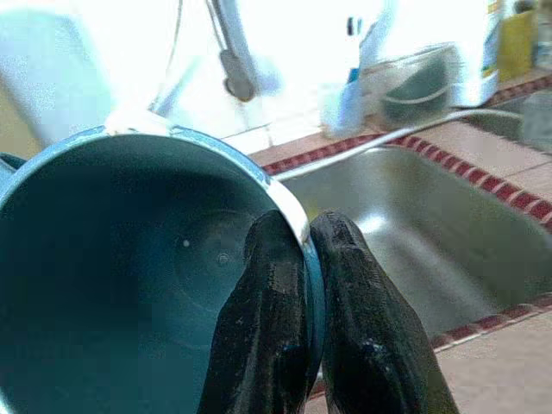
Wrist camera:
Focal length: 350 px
**Question:** distance from the cup seen at (129, 284) to the point at (329, 310)?
**Answer:** around 3.6 inches

**Question:** Camera distance of the point at (90, 89)?
**Answer:** around 18.8 inches

**Question:** Which is nearer in depth, the point at (524, 171) or the cup seen at (129, 284)?
**Answer:** the cup seen at (129, 284)

**Question:** Estimate the depth separation of the point at (435, 53) relative to the point at (329, 310).
**Answer:** around 15.8 inches

